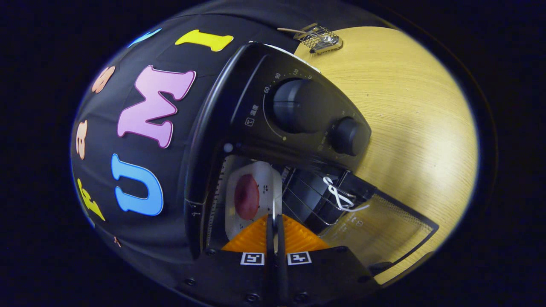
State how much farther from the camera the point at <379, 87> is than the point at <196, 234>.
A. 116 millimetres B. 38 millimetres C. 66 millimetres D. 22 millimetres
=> C
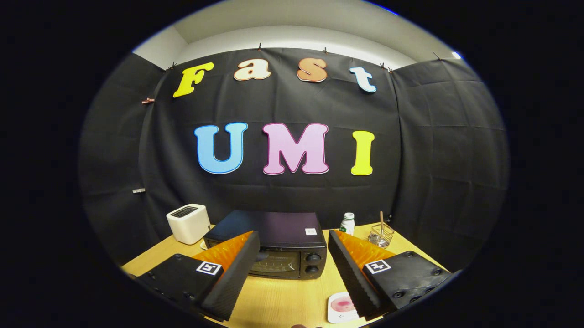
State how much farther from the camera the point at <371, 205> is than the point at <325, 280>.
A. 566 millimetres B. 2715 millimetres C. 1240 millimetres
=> A
